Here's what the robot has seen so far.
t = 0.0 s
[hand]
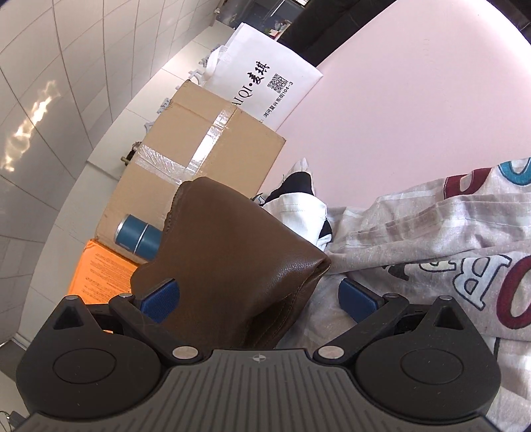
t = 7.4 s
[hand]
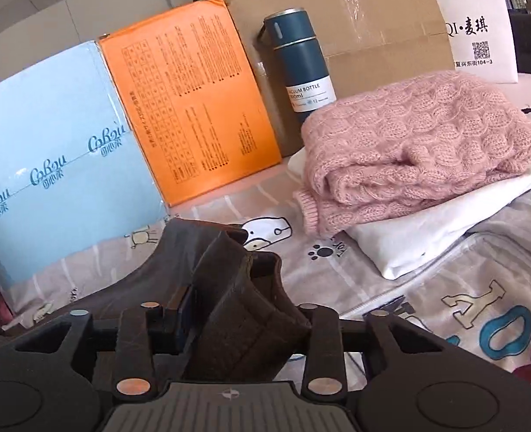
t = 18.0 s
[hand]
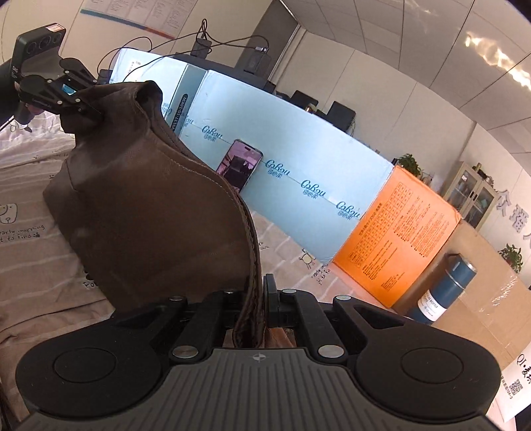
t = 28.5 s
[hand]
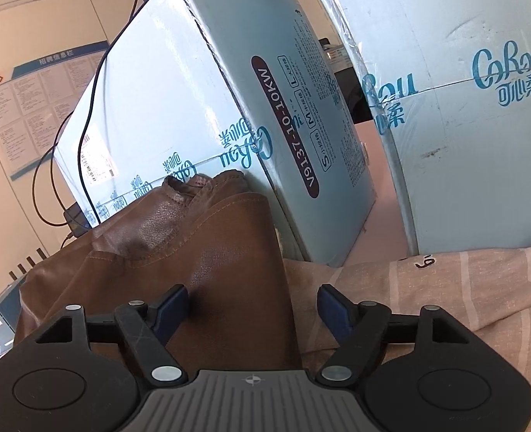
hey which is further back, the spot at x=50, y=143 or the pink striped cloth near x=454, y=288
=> the spot at x=50, y=143
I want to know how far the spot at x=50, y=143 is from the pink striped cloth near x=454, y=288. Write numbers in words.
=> two hundred nine centimetres
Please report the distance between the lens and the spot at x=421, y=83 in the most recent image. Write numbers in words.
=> eleven centimetres
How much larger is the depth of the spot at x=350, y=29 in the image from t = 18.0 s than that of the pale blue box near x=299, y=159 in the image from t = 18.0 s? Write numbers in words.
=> two hundred fifteen centimetres
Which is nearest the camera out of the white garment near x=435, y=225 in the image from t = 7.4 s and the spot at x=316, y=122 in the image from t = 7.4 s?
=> the white garment near x=435, y=225 in the image from t = 7.4 s
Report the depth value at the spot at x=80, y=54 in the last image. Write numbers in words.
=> one hundred sixty-four centimetres
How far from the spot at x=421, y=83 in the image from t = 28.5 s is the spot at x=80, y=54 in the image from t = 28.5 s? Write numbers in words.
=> two hundred forty-five centimetres
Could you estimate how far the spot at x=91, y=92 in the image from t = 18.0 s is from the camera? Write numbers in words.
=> twenty-four centimetres
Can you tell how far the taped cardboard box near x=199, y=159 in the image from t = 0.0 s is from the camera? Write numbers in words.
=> fifty-one centimetres
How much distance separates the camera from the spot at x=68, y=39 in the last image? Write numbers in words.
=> one hundred fifty-four centimetres
